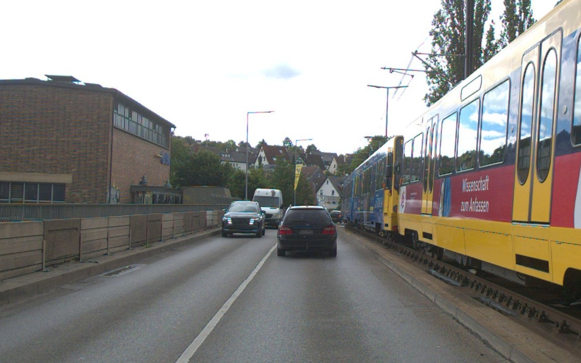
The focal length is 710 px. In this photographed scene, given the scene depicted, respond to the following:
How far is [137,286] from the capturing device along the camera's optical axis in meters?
13.5

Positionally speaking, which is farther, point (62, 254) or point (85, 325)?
point (62, 254)

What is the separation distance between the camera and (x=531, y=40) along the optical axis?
8670 millimetres

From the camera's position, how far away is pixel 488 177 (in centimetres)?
1034

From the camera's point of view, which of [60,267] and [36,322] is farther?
[60,267]

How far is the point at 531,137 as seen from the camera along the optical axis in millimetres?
8427

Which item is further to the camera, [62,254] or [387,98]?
[387,98]

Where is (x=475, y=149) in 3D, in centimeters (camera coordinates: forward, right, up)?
(1129, 299, 49)

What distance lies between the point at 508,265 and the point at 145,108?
5350 centimetres

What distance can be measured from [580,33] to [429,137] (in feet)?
28.3

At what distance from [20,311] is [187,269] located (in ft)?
22.2

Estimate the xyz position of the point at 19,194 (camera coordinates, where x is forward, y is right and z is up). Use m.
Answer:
(51.71, -19.28, -0.90)

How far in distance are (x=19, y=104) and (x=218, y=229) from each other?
22668mm

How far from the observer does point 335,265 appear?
18.2 metres

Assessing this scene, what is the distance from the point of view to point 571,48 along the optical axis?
7.38 m

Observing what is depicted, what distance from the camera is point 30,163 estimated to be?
5129 cm

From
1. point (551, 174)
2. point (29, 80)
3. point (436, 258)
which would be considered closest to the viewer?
point (551, 174)

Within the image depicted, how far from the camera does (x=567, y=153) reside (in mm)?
7170

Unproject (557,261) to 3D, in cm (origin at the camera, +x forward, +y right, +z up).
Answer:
(728, 280, -80)

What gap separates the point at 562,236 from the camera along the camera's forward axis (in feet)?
23.5

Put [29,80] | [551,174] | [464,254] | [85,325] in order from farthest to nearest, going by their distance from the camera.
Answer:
[29,80]
[464,254]
[85,325]
[551,174]

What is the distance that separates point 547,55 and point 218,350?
486 centimetres

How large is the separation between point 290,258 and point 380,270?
4.17 meters
